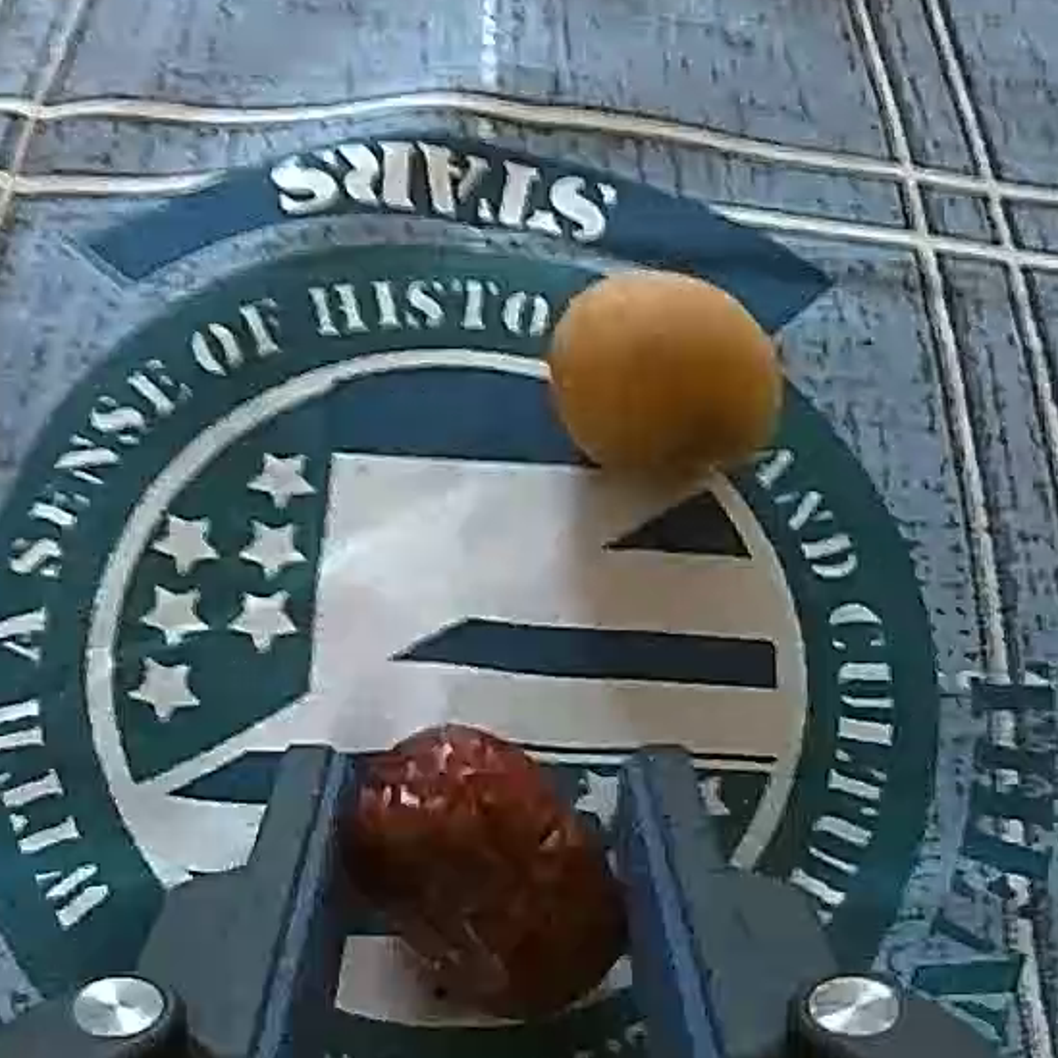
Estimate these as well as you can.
The brown fruit located at (661, 365), compared to the wrinkled red date, appears on the right side in the image.
Sliding the wrinkled red date over to the brown fruit located at (661, 365) would move it in the image in this vertical direction: up.
